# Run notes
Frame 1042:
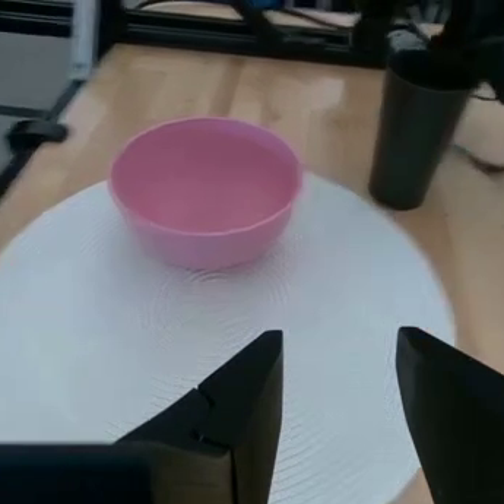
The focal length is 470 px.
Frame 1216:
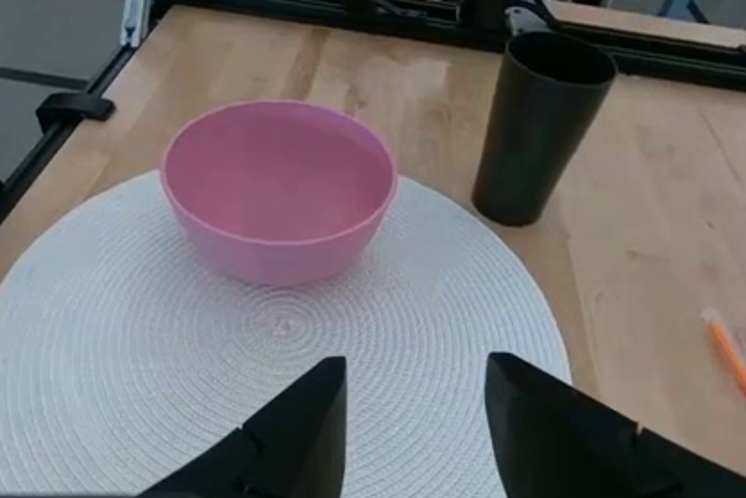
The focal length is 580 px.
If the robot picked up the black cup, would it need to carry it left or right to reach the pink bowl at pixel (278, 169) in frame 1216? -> left
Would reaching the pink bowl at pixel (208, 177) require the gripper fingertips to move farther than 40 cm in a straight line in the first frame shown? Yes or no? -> No
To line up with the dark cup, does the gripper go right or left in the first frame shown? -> right
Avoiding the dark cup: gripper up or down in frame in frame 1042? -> down
